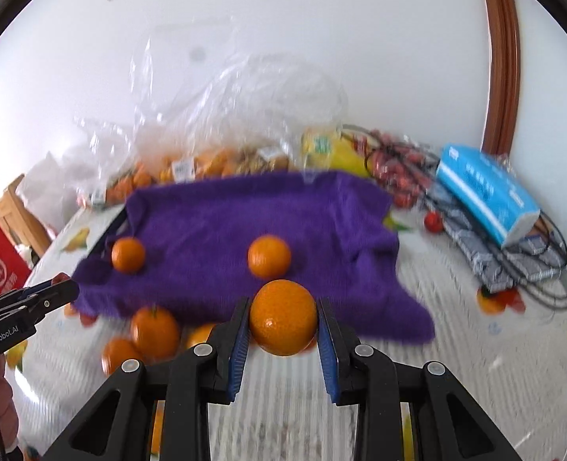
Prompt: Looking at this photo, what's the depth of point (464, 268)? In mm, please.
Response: Point (464, 268) appears at a camera distance of 210 mm.

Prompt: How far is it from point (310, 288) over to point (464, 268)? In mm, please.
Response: Point (310, 288) and point (464, 268) sit about 175 mm from each other.

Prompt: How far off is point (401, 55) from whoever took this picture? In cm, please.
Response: The z-distance from the camera to point (401, 55) is 34 cm.

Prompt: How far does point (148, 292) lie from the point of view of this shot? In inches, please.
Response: Looking through the camera, point (148, 292) is about 7 in away.

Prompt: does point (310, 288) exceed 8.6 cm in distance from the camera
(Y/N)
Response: Y

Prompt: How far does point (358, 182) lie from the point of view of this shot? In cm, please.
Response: Along the camera's viewing axis, point (358, 182) is 29 cm out.

